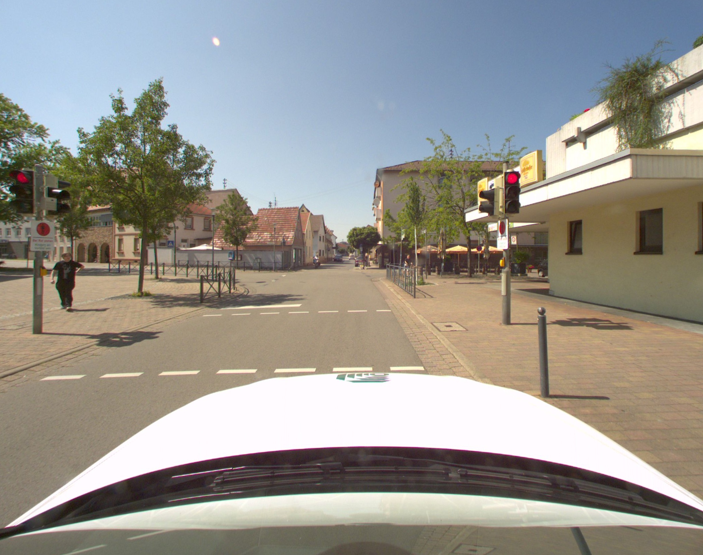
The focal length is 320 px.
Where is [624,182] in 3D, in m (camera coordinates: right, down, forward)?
(5.21, -1.79, 5.92)

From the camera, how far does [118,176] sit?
34.6ft

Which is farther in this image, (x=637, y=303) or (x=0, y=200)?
(x=0, y=200)

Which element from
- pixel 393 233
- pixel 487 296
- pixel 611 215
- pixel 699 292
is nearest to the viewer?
pixel 699 292

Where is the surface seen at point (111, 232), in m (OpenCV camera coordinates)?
(-32.46, -6.12, 43.78)

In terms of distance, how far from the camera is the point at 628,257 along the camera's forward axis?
772cm

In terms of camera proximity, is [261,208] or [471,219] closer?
[471,219]

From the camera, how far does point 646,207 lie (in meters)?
7.16

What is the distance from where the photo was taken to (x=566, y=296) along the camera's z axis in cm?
996

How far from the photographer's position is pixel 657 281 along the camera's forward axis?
7.03 meters

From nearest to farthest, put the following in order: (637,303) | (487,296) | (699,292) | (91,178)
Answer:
(699,292), (637,303), (487,296), (91,178)

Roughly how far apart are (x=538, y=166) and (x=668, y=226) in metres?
2.92

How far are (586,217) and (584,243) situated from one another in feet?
2.40

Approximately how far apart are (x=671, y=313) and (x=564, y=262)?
3.43 metres

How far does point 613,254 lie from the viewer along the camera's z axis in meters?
8.15

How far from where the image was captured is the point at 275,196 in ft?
139

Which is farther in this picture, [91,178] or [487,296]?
[91,178]

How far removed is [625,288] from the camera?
7852 mm

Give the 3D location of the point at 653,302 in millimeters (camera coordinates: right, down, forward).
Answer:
(6768, 541, 7156)

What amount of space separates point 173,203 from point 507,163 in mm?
11439

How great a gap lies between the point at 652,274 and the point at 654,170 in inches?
117

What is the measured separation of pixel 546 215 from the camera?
1088cm

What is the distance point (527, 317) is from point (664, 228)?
11.7ft
